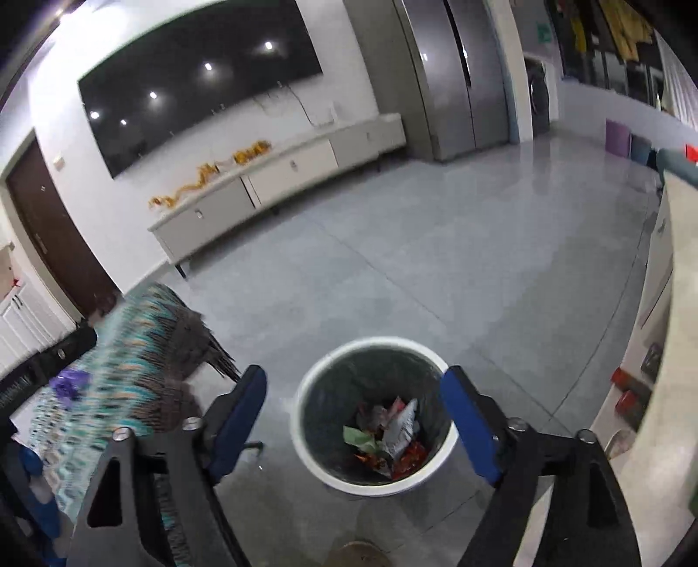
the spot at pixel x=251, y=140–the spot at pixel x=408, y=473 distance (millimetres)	1905
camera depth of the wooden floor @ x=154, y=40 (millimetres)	no wooden floor in this image
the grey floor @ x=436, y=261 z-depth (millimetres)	937
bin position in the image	x=387, y=435
